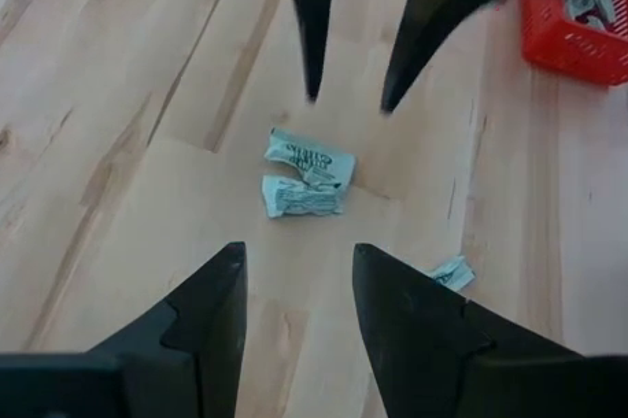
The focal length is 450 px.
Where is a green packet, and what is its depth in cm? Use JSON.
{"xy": [322, 165], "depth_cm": 30.2}
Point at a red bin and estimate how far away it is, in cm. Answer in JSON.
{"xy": [612, 56], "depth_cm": 34.8}
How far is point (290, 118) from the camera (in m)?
0.317
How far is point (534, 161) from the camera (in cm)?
34.1
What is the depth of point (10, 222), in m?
0.256
